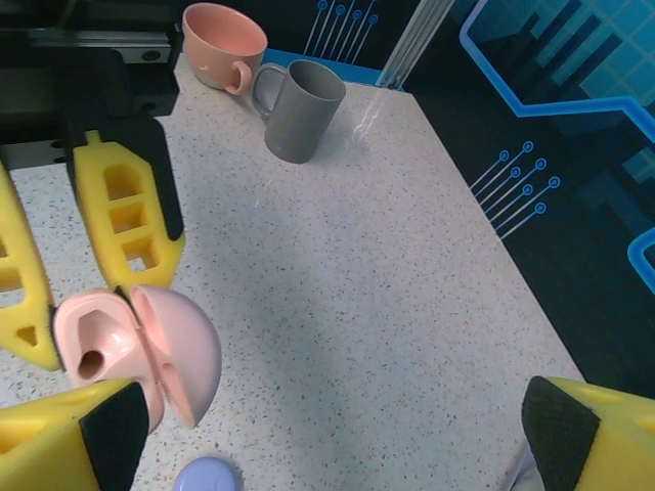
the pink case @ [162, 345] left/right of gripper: Left
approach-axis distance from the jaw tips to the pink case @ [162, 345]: 2.3 cm
